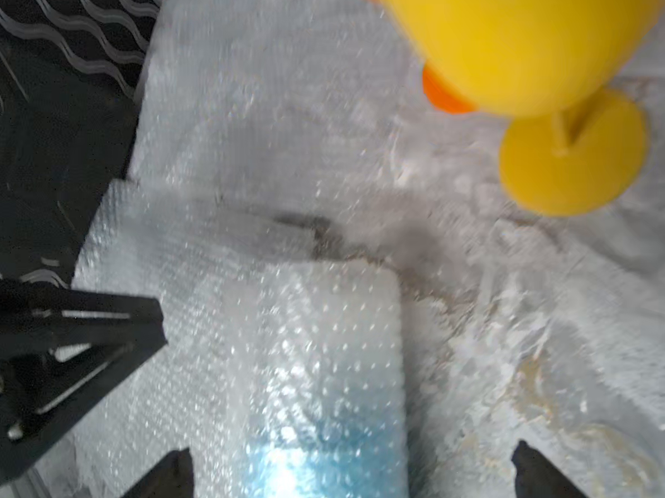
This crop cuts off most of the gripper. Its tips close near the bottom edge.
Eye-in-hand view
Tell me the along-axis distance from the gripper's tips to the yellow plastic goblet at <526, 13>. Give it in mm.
Close to 49 mm.
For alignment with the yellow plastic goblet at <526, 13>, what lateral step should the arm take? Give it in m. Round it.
Roughly 0.04 m right for the yellow plastic goblet at <526, 13>.
